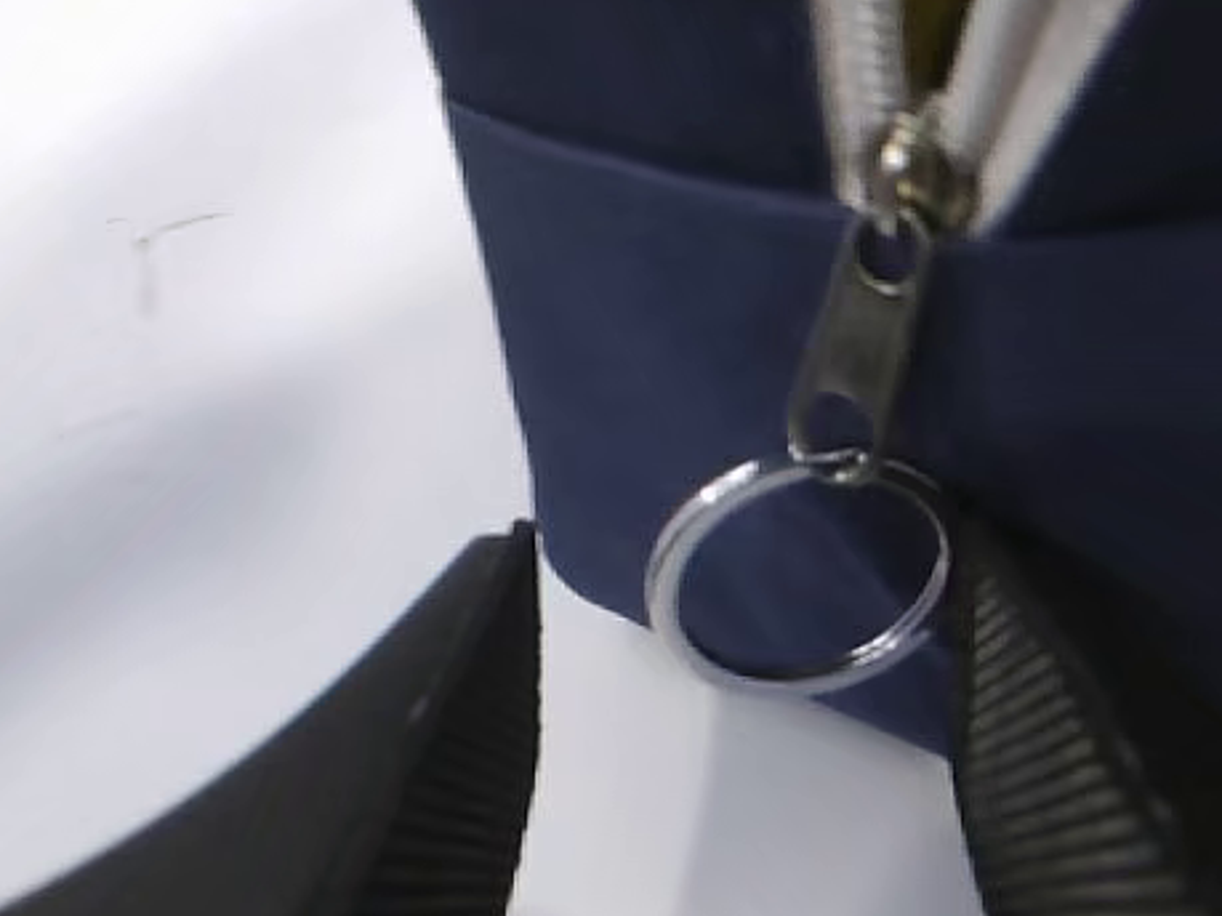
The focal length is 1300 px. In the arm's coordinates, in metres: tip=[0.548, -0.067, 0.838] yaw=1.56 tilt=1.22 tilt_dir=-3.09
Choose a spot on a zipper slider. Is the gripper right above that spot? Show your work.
Zipper slider: at (898, 182)
Where the gripper would land: (812, 903)
Offset right in the image ≈ 0.018 m
Offset up in the image ≈ 0.009 m
Image right, in the arm's axes = (cos(yaw), sin(yaw)) = (cos(1.56), sin(1.56)) = (0.011, 1.000)
Image up, in the arm's axes = (-sin(yaw), cos(yaw)) = (-1.000, 0.011)
Move = offset right · image right + offset up · image up = 0.018 · (0.011, 1.000) + 0.009 · (-1.000, 0.011) = (-0.009, 0.018) m
Goal = tip + move = (0.548, -0.067) + (-0.009, 0.018) = (0.539, -0.049) m
Distance to move = √((-0.009)² + 0.018²) = 0.02012 m
Lined up (within 0.02 m)? 0.02012 ≥ 0.02, so no
